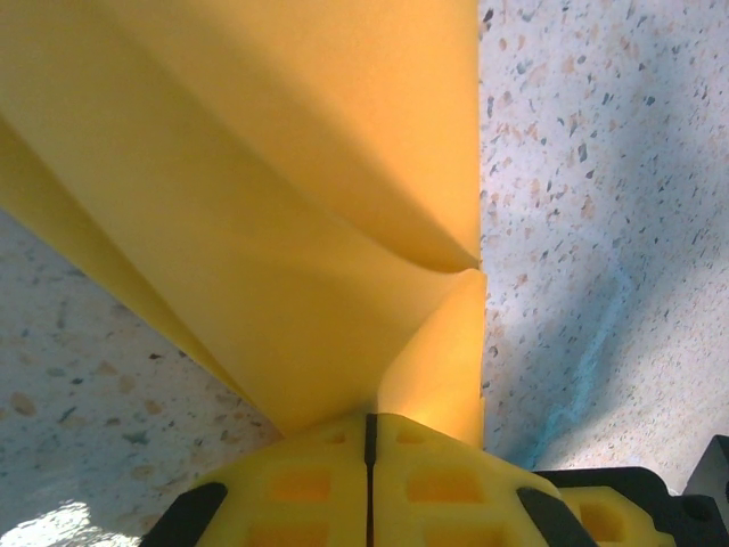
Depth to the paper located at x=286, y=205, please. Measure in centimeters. Approx. 6.3 centimeters
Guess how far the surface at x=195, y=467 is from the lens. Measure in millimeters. Approx. 73 millimeters
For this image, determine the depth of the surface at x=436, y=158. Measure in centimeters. Approx. 7.7 centimeters
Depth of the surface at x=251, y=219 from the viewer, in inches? Approx. 2.4 inches
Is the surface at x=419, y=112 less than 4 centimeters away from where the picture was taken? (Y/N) N
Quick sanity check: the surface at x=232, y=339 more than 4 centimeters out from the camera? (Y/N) Y
